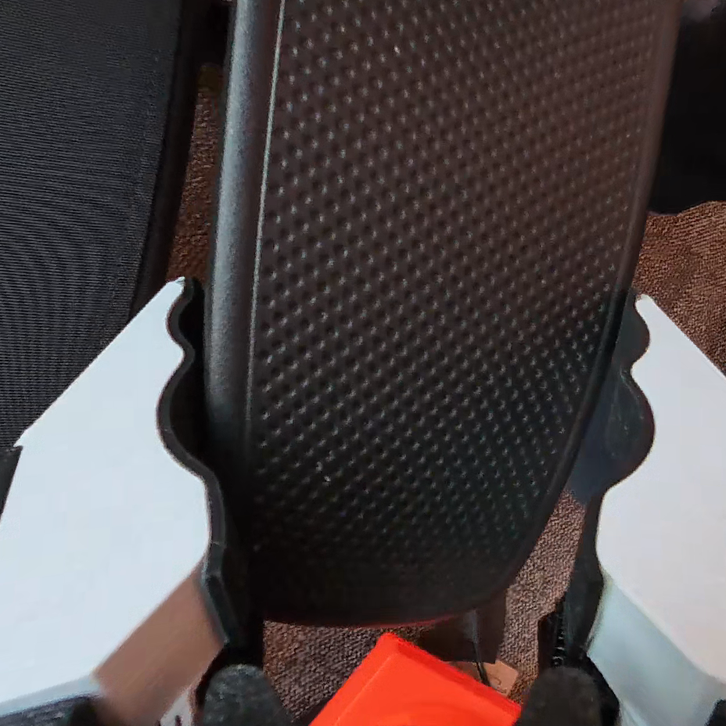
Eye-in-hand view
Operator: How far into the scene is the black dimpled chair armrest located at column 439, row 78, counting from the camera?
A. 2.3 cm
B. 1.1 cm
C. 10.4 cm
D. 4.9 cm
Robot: C
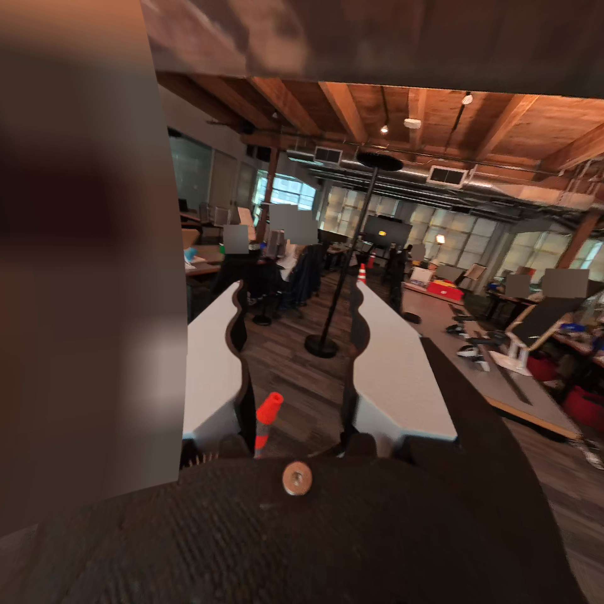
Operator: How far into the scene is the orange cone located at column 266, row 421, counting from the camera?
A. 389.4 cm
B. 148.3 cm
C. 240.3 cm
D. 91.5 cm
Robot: D
